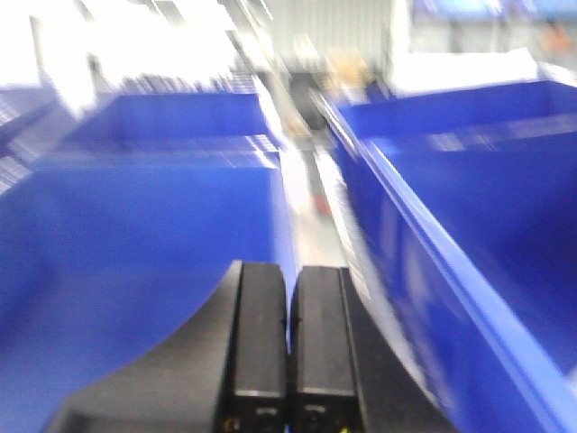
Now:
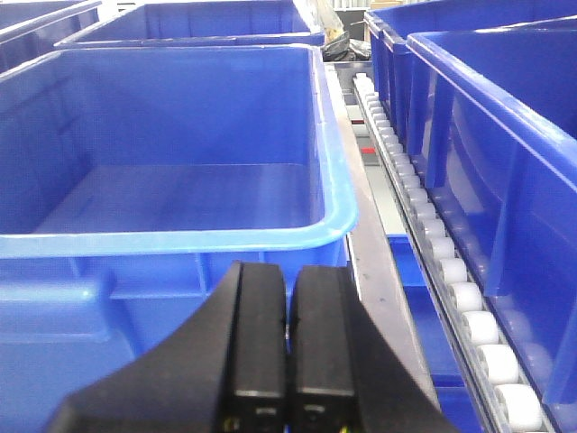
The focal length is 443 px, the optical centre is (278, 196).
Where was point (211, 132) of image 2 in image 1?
[178, 241]
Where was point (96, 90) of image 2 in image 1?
[61, 203]
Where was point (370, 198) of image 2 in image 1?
hidden
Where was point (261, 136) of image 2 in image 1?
[227, 245]
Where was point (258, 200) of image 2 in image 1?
hidden
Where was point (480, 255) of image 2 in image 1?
[441, 386]
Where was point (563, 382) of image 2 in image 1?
out of view
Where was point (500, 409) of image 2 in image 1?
out of view
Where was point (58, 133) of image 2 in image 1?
[20, 251]
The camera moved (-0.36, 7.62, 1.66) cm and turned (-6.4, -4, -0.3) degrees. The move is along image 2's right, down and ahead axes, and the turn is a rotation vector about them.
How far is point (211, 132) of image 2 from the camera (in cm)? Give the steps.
Same point in image 1: (178, 241)
Lens distortion: small
Corrected for the turn = (178, 241) rotated by (6.4, 4, 0.3) degrees = (210, 191)
Parallax in y = 191 - 132 = 59 px
Pixels from centre = 191 - 196 = -5 px
Depth = (focal length * move down - pixels from centre * move ahead) / parallax = (443 * 7.62 - (-5) * 1.66) / 59 = (3375.66 - (-8.3)) / 59 = 3383.96 / 59 = 57.4 cm
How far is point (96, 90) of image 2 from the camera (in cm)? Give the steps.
Same point in image 1: (61, 203)
Lens distortion: small
Corrected for the turn = (61, 203) rotated by (6.4, 4, 0.3) degrees = (97, 153)
Parallax in y = 153 - 90 = 63 px
Pixels from centre = 153 - 196 = -43 px
Depth = (focal length * move down - pixels from centre * move ahead) / parallax = (443 * 7.62 - (-43) * 1.66) / 63 = (3375.66 - (-71.38)) / 63 = 3447.04 / 63 = 54.7 cm
